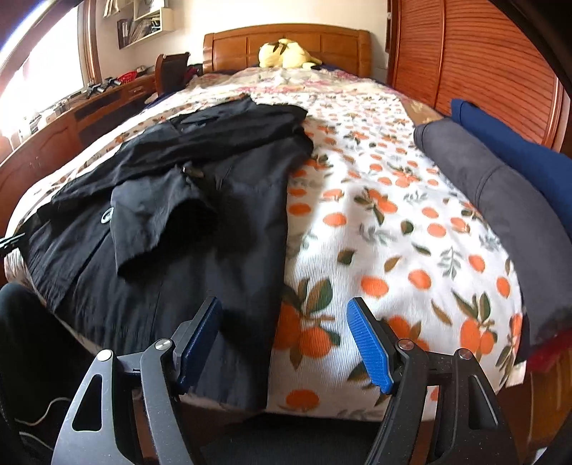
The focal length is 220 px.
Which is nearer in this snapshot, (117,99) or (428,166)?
(428,166)

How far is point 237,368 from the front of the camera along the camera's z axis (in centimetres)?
11.9

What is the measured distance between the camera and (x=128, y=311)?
14.6 centimetres

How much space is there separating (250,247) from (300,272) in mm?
45

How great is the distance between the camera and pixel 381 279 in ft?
0.51

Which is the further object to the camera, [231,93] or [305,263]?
[231,93]

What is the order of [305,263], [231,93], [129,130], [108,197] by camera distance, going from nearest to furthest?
[305,263] → [108,197] → [129,130] → [231,93]

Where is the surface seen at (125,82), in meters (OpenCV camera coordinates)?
(-1.180, -1.257, 1.058)

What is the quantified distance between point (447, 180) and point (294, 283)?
1.000ft

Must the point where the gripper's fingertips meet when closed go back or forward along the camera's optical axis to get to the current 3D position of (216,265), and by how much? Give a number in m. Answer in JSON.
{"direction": "forward", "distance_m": 0.037}

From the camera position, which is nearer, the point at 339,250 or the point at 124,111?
the point at 339,250

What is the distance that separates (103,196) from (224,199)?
21.7 cm

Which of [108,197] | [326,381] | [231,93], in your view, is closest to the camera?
[326,381]

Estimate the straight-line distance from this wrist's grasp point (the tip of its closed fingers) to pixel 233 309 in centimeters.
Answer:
3.4

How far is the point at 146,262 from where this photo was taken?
0.17 m

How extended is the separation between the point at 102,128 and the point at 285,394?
178.4 centimetres

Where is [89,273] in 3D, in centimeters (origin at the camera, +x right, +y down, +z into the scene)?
(-19.5, 2.6, 17.0)

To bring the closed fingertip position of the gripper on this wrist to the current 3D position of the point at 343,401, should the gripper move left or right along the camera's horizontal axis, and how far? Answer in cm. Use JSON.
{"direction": "right", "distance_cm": 3.4}

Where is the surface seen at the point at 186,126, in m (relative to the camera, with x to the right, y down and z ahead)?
(-0.240, -0.309, 0.487)

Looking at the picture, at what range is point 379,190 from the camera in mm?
255

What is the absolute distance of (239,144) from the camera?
0.32m

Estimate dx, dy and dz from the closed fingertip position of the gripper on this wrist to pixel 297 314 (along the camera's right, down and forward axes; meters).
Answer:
(0.009, 0.005, 0.009)

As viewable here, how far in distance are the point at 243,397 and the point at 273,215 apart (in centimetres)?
14.1

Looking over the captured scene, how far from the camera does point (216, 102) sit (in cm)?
70.4

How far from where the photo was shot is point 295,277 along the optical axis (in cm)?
15.6

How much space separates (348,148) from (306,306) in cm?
32.5

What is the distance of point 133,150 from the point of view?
1.040ft
